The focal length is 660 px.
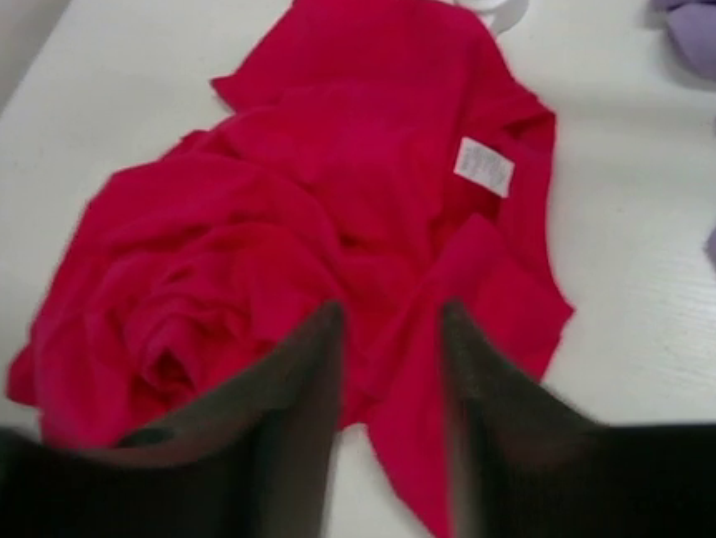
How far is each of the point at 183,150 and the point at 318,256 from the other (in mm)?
198

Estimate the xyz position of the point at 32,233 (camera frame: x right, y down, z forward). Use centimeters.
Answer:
(-31.3, -3.5, 65.7)

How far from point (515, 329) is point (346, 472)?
14.5 cm

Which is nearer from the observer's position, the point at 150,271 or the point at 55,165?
the point at 150,271

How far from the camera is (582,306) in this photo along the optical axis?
0.41m

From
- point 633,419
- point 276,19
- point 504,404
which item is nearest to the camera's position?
point 504,404

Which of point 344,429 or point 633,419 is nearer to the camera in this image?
point 633,419

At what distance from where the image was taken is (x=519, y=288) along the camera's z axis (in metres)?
0.40

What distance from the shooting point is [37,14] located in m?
0.79

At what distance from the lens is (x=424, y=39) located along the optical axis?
1.659 ft

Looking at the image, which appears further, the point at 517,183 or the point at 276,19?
the point at 276,19

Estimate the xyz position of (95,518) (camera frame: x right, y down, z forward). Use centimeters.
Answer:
(-1.6, 1.6, 4.4)

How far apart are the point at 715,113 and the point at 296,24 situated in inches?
14.43

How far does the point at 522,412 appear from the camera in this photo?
8.3 centimetres

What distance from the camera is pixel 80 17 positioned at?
762 mm

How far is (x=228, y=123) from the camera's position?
533mm

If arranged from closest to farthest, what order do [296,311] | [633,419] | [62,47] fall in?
[633,419]
[296,311]
[62,47]

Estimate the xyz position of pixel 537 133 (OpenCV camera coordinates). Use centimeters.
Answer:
(12.6, -9.5, 45.0)

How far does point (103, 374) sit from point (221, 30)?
1.144 ft

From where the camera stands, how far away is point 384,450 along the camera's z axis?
15.17 inches

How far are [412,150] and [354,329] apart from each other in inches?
5.11

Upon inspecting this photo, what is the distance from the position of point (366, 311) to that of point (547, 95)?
0.21 meters

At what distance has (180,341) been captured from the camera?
44.4 cm
